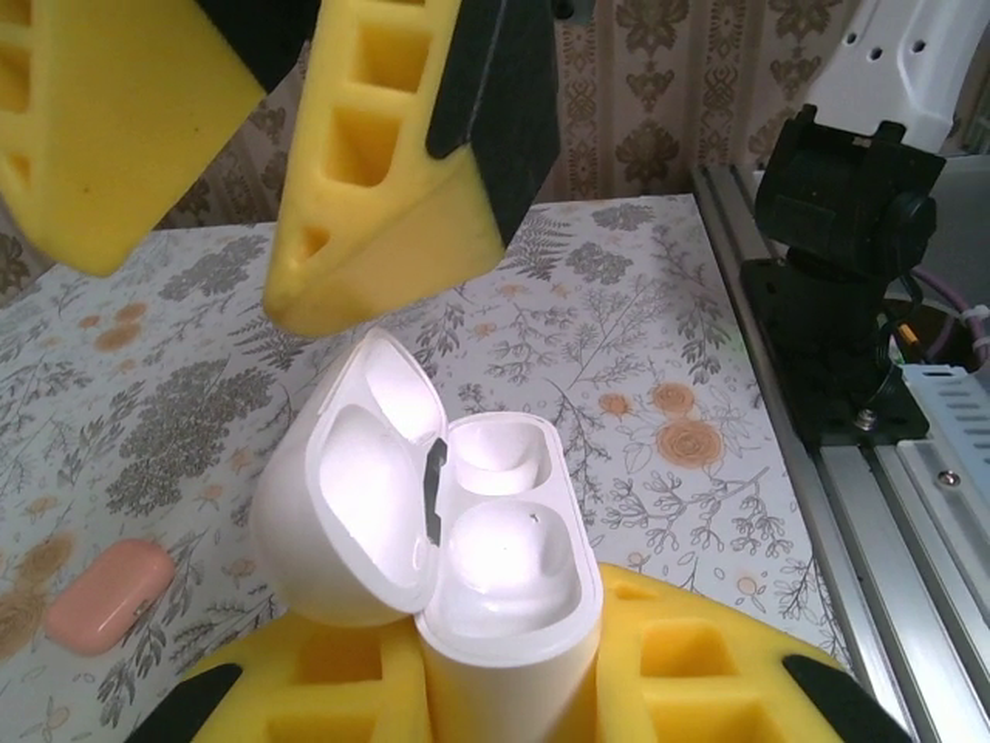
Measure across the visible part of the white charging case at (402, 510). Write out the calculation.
Physical size ≈ 3.9 cm
Edge pixels: (287, 433), (597, 640)
Size in pixels = √((597 - 287)² + (640 - 433)²) = 373 px
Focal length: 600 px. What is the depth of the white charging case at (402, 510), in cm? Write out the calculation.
Distance from the camera = focal length × physical size / size in pixels = 600 × 3.9 / 373 = 6.3 cm
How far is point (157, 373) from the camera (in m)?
0.49
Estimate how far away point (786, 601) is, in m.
0.29
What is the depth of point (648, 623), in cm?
6.9
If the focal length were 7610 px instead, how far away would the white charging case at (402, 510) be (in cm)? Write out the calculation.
Distance from the camera = focal length × physical size / size in pixels = 7610 × 3.9 / 373 = 79.6 cm
